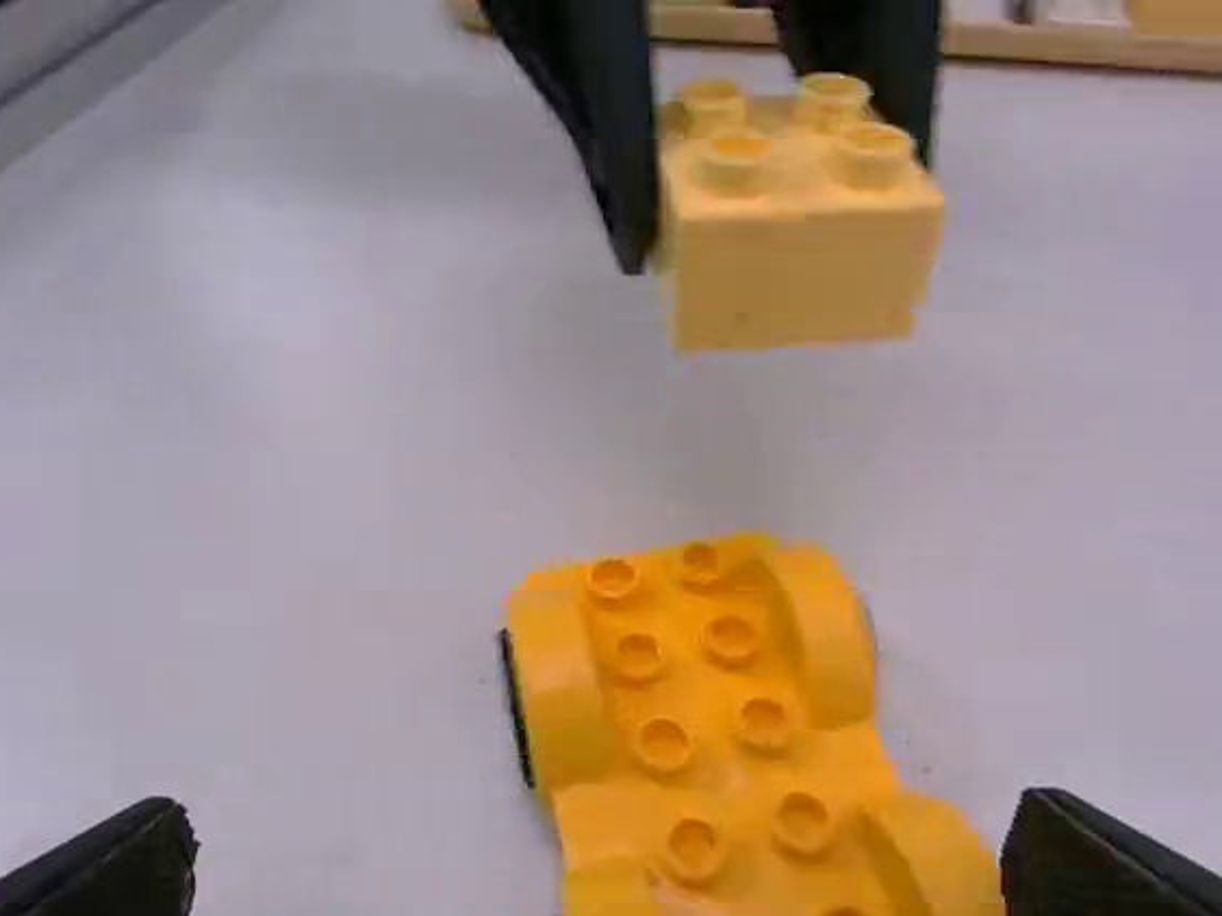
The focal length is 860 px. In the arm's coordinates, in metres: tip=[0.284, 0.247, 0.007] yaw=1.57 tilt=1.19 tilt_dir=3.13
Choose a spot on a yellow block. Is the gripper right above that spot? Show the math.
Yellow block: pixel (802, 222)
Spot straight below the gripper: (604, 896)
Error right in the picture ~ 0.023 m
Error up in the picture ~ 0.055 m
Picture right, in the arm's axes = (cos(yaw), sin(yaw)) = (cos(1.57), sin(1.57)) = (0.001, 1.000)
Picture up, in the arm's axes = (-sin(yaw), cos(yaw)) = (-1.000, 0.001)
Move = error right * picture right + error up * picture up = 0.023 * (0.001, 1.000) + 0.055 * (-1.000, 0.001) = (-0.055, 0.023) m
Target = tip + move = (0.284, 0.247) + (-0.055, 0.023) = (0.229, 0.270) m
Distance to move = sqrt((-0.055)**2 + 0.023**2) = 0.060 m
Lined up (within 0.02 m)? 0.060 >= 0.02, so no
